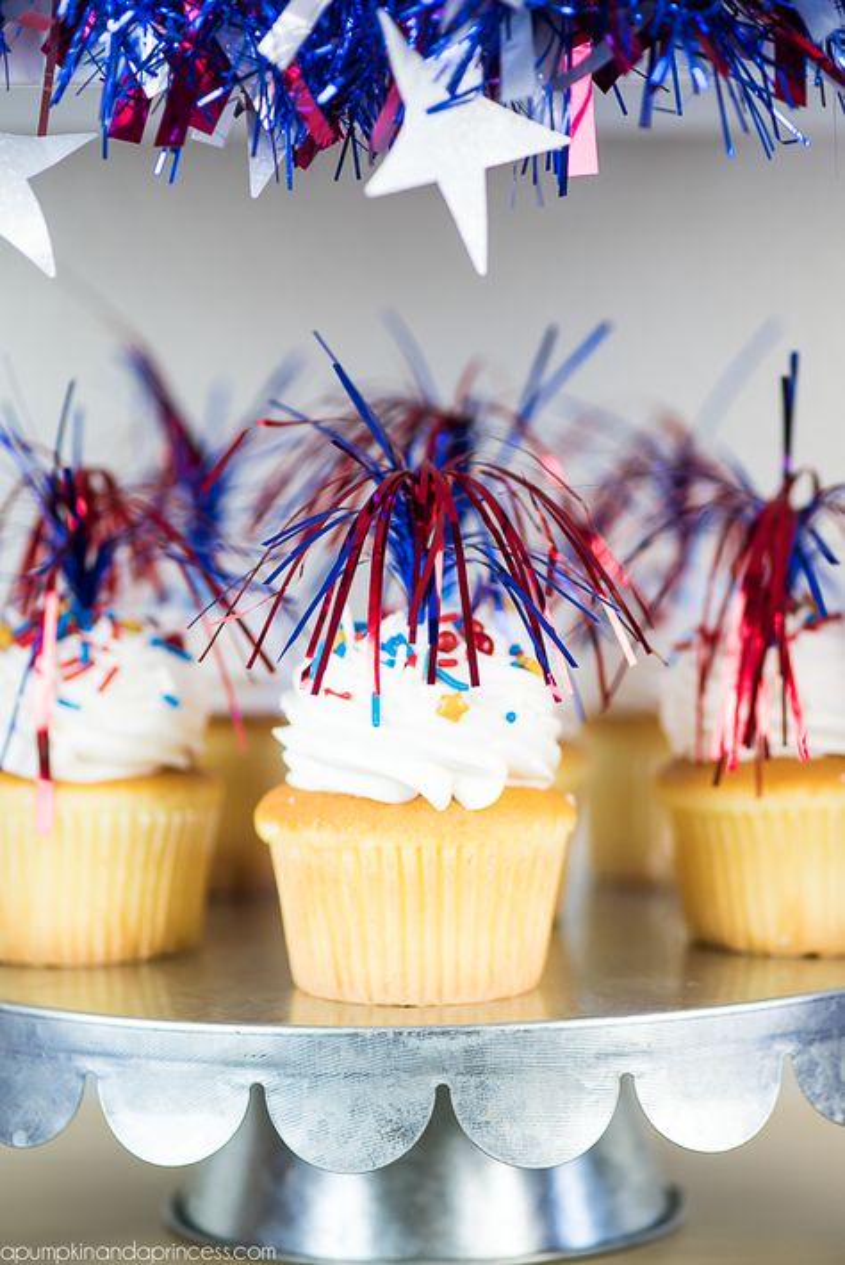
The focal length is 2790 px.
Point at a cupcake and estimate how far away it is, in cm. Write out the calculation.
Location: (426, 717)
Edges: (405, 1000), (448, 412)
Size in pixels = sqrt((448 - 405)^2 + (1000 - 412)^2) = 590 px
Actual size ≈ 12.3 cm
Depth = focal length * actual size / size in pixels = 2790 * 12.3 / 590 = 58.2 cm
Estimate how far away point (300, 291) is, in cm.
86.2
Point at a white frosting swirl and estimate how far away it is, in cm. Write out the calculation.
Location: (421, 722)
Edges: (278, 729), (557, 722)
Size in pixels = sqrt((557 - 278)^2 + (729 - 722)^2) = 279 px
Actual size ≈ 5.8 cm
Depth = focal length * actual size / size in pixels = 2790 * 5.8 / 279 = 58.0 cm
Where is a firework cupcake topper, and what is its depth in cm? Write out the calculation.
Location: (443, 544)
Edges: (289, 519), (621, 576)
Size in pixels = sqrt((621 - 289)^2 + (576 - 519)^2) = 337 px
Actual size ≈ 7.1 cm
Depth = focal length * actual size / size in pixels = 2790 * 7.1 / 337 = 58.8 cm
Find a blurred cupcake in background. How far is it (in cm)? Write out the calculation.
Location: (209, 528)
Edges: (145, 351), (252, 891)
Size in pixels = sqrt((252 - 145)^2 + (891 - 351)^2) = 550 px
Actual size ≈ 15.2 cm
Depth = focal length * actual size / size in pixels = 2790 * 15.2 / 550 = 77.1 cm
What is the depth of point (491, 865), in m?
0.58
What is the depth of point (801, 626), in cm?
65.6
